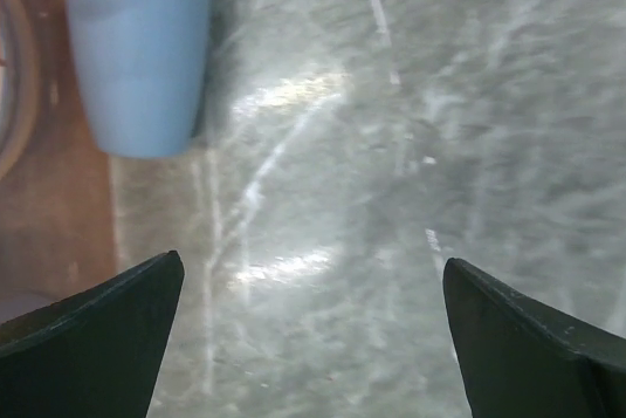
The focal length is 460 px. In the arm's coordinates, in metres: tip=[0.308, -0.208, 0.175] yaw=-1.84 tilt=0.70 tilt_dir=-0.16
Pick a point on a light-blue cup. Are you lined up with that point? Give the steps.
Light-blue cup: pixel (137, 9)
Going straight down, the gripper lands at: (345, 193)
Offset right in the image ≈ -0.102 m
Offset up in the image ≈ 0.102 m
Image right, in the arm's axes = (cos(yaw), sin(yaw)) = (cos(-1.84), sin(-1.84)) = (-0.266, -0.964)
Image up, in the arm's axes = (-sin(yaw), cos(yaw)) = (0.964, -0.266)
Move = offset right · image right + offset up · image up = -0.102 · (-0.266, -0.964) + 0.102 · (0.964, -0.266) = (0.125, 0.071) m
Target = tip + move = (0.308, -0.208) + (0.125, 0.071) = (0.433, -0.137) m
Distance to move = √(0.125² + 0.071²) = 0.144 m
Lined up (within 0.02 m)? 0.144 ≥ 0.02, so no
